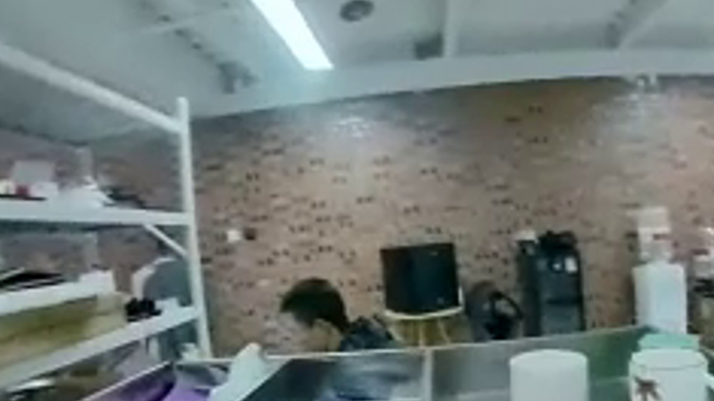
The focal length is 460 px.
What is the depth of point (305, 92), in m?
3.590
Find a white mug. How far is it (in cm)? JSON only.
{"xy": [676, 390], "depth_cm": 38.5}
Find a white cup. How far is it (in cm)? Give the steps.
Pixel: (548, 378)
Edges: (511, 384), (587, 384)
Apparent size = 587 - 511 = 76 px
Actual size ≈ 7.9 cm
Depth = focal length × actual size / apparent size = 460 × 7.9 / 76 = 47.8 cm
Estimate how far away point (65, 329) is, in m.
1.126
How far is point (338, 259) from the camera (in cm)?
357.6
